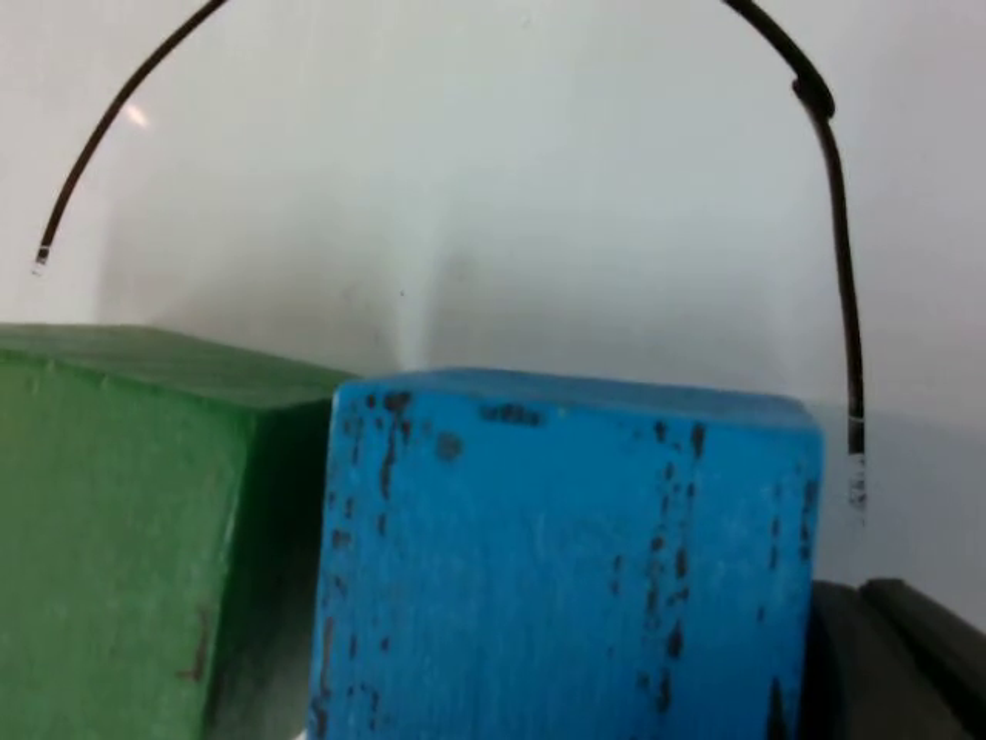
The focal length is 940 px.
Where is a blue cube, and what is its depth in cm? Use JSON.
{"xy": [570, 558], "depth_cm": 9.1}
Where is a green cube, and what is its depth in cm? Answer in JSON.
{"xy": [162, 455], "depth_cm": 10.2}
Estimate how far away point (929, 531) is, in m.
0.130
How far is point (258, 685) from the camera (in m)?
0.114
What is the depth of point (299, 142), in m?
0.152
